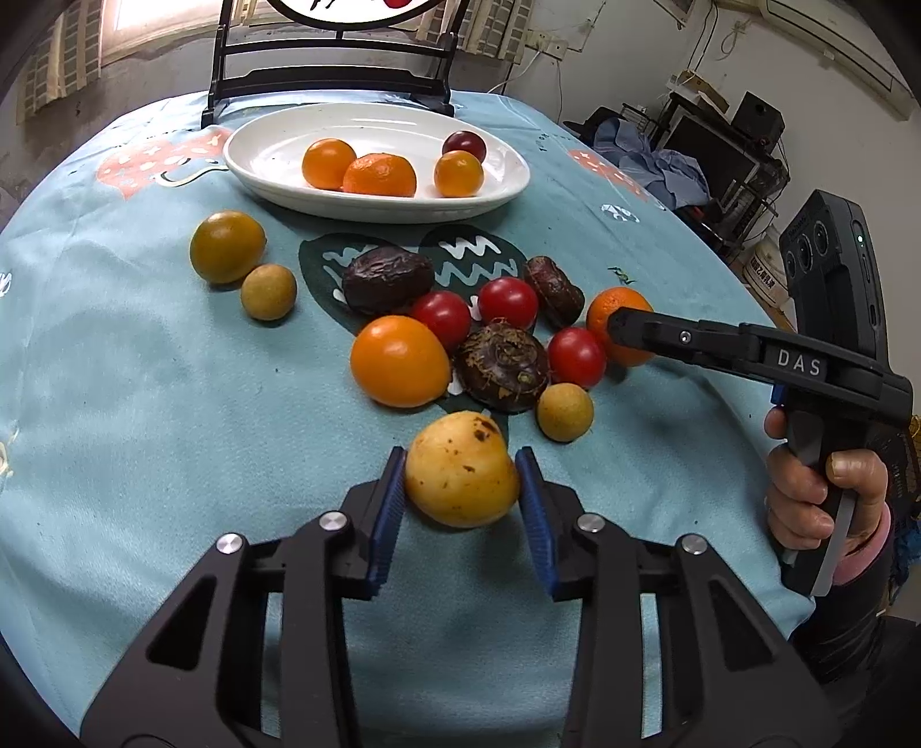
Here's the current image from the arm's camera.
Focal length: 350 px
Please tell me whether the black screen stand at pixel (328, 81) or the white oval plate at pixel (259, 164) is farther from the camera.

The black screen stand

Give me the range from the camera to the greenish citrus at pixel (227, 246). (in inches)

~5.4 inches

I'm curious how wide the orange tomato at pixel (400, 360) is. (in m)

~0.035 metres

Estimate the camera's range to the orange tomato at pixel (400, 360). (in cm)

~12.5 centimetres

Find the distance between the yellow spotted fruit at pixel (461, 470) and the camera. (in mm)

~100 millimetres

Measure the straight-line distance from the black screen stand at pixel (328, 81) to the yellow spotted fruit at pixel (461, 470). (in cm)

~54.7 centimetres

